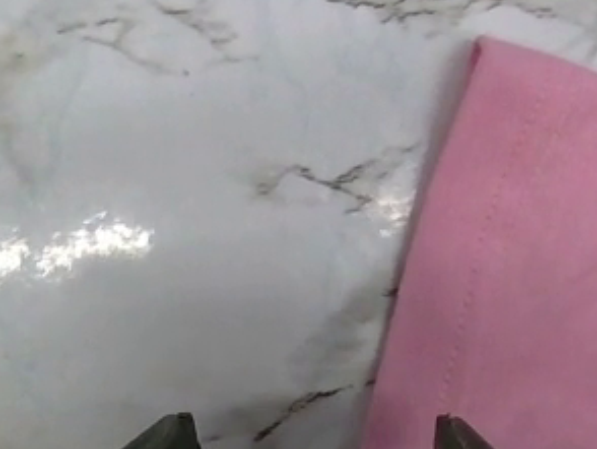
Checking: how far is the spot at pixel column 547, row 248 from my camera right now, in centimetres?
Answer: 16.8 cm.
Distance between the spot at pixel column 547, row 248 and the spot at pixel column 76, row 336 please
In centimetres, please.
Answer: 9.9 cm.
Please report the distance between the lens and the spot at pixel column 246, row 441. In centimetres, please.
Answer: 16.4 cm.
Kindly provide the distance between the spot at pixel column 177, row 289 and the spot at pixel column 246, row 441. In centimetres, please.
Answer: 3.5 cm.
